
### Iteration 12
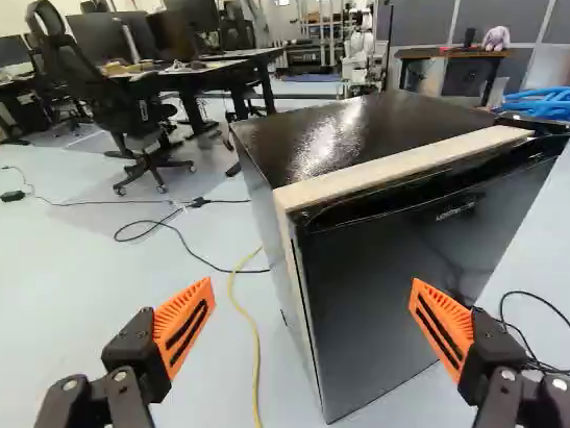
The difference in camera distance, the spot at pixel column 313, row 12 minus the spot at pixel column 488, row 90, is two hundred ninety centimetres.
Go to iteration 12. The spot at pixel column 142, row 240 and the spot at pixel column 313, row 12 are five hundred ninety-three centimetres apart.

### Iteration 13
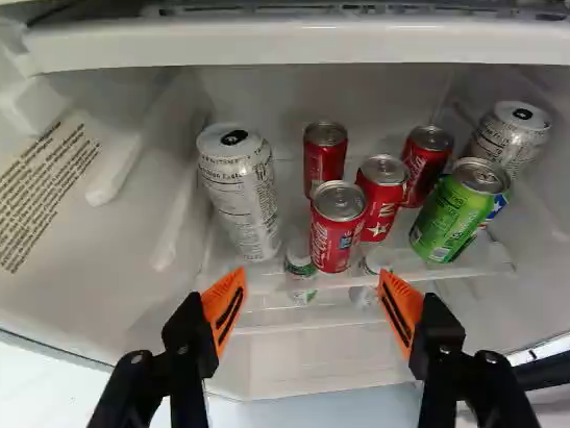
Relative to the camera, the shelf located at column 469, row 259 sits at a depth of twenty-nine centimetres.
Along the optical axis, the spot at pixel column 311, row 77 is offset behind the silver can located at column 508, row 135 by sixteen centimetres.
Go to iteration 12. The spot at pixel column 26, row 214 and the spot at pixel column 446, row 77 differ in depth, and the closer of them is the spot at pixel column 26, row 214.
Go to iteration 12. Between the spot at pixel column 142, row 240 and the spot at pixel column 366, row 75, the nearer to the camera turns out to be the spot at pixel column 142, row 240.
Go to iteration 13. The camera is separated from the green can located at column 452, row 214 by twenty-three centimetres.
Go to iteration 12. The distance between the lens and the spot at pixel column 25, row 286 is one hundred forty-five centimetres.
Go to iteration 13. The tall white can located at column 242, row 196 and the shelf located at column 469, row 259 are twenty-nine centimetres apart.
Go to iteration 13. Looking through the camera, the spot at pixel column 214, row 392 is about thirty-seven centimetres away.
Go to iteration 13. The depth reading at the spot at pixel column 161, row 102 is twenty-six centimetres.
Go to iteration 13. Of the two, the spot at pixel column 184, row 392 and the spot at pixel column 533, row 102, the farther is the spot at pixel column 533, row 102.
